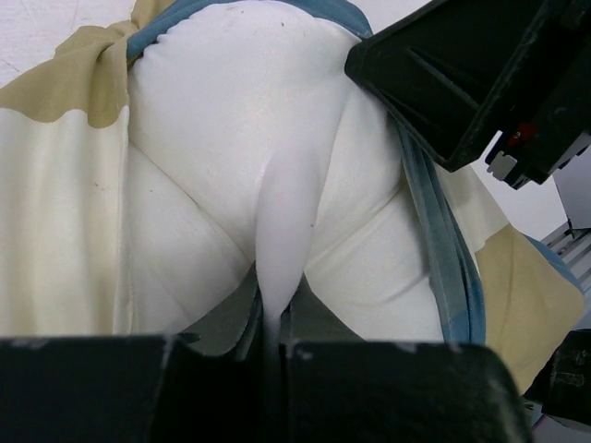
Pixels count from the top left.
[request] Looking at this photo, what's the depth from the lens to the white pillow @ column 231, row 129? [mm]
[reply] 142 millimetres.
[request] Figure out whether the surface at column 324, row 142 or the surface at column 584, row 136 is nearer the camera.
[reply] Should be the surface at column 584, row 136.
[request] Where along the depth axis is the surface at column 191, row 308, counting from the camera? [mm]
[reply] Its depth is about 142 millimetres.
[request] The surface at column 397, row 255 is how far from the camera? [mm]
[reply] Its depth is about 176 millimetres.
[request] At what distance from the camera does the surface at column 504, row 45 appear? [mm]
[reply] 119 millimetres, roughly.
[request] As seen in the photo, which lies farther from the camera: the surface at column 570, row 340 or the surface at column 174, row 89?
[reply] The surface at column 570, row 340, I'd say.
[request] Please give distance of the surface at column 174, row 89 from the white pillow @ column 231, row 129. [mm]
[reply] My estimate is 31 millimetres.
